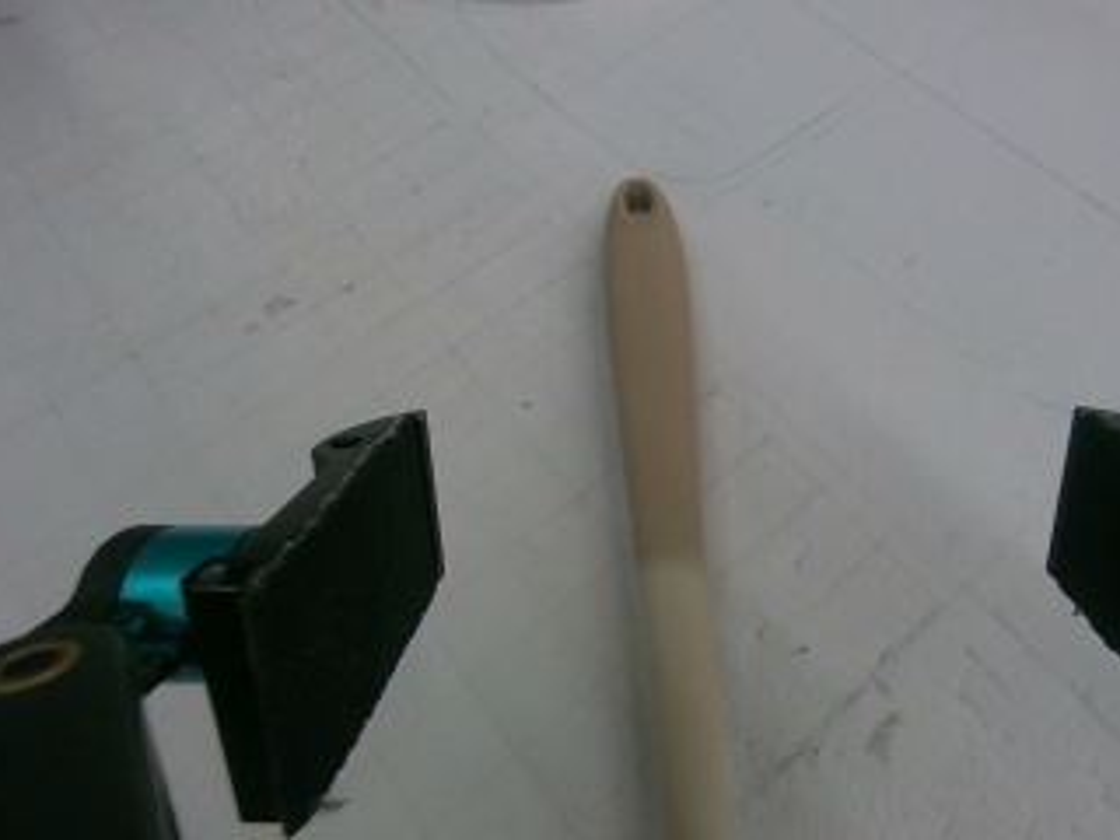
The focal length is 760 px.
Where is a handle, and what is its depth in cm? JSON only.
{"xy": [670, 460], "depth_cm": 18.0}
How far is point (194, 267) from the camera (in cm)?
22.2
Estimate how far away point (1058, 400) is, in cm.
19.9
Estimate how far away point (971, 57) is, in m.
0.26
